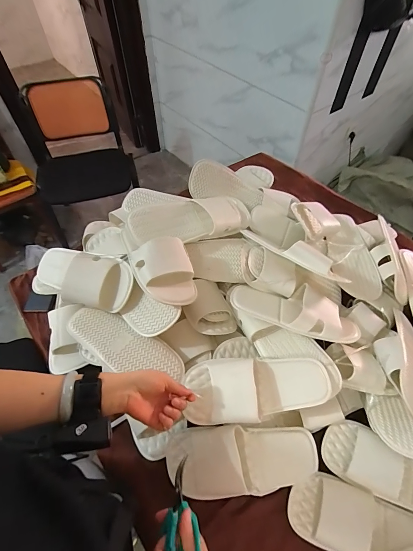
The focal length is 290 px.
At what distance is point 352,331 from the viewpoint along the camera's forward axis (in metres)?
0.591

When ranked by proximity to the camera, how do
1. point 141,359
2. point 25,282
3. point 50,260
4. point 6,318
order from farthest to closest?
point 6,318
point 25,282
point 50,260
point 141,359

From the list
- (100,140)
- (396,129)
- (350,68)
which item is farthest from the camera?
(100,140)

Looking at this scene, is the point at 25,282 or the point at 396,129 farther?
the point at 396,129

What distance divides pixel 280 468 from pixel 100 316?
45.6 cm

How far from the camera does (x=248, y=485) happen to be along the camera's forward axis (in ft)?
1.666

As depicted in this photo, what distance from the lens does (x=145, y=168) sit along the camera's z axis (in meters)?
2.345

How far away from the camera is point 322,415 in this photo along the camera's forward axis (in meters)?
0.556

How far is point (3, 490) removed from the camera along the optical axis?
255mm

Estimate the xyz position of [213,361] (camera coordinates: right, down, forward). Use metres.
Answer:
(0.014, 0.167, 0.559)

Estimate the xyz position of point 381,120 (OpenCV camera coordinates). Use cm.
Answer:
(101.3, -89.7, 167.1)

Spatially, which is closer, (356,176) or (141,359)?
(141,359)

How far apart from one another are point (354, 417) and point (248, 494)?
26.2cm

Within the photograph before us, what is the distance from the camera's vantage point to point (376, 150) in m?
1.984

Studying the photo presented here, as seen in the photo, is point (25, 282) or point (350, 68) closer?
point (25, 282)

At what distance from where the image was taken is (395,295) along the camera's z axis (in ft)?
2.286

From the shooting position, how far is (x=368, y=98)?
147.3 centimetres

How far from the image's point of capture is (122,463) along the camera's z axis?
0.539 metres

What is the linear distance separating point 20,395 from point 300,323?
0.475m

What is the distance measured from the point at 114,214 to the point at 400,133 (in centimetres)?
218.6

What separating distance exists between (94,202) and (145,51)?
1091 mm

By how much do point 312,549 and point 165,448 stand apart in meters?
0.290

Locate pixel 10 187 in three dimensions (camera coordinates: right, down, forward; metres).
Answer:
(-1.067, -0.481, 1.573)
